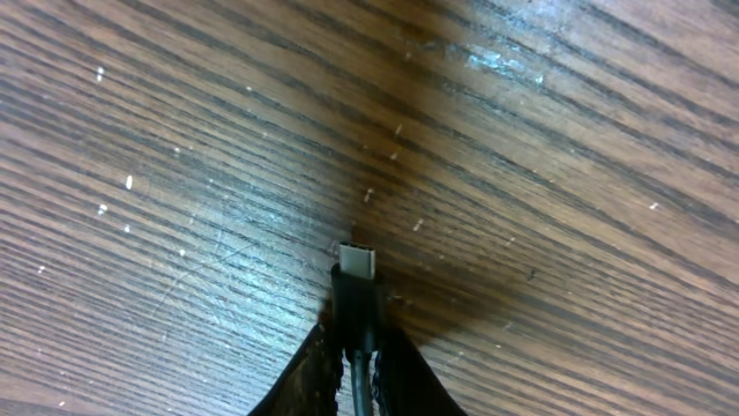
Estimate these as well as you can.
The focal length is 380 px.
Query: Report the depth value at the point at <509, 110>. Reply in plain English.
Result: Estimated at 7.1 cm.
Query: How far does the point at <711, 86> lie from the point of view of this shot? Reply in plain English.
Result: About 6.7 cm.
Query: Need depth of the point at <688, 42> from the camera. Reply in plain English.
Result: The camera is 6.4 cm from the point at <688, 42>.
